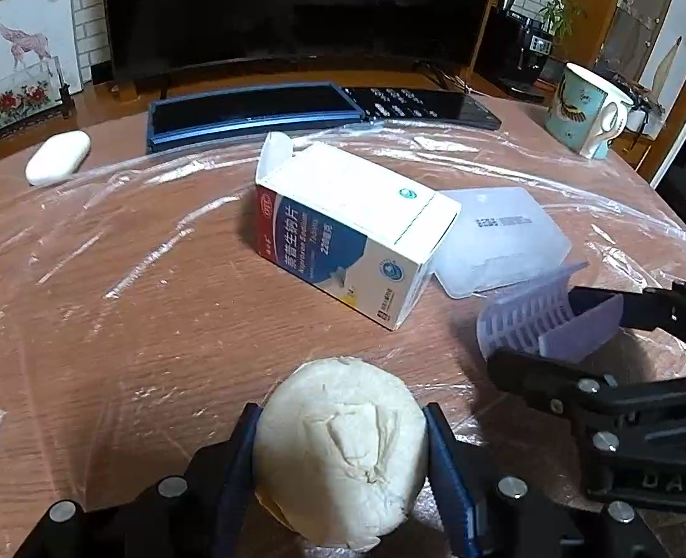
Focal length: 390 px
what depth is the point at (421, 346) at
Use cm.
16.3 centimetres
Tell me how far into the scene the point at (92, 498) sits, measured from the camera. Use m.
0.101 metres
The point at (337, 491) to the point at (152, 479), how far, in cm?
7.4 centimetres
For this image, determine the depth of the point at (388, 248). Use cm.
13.7 centimetres
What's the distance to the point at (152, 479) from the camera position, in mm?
112 millimetres
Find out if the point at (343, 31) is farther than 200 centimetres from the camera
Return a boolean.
false
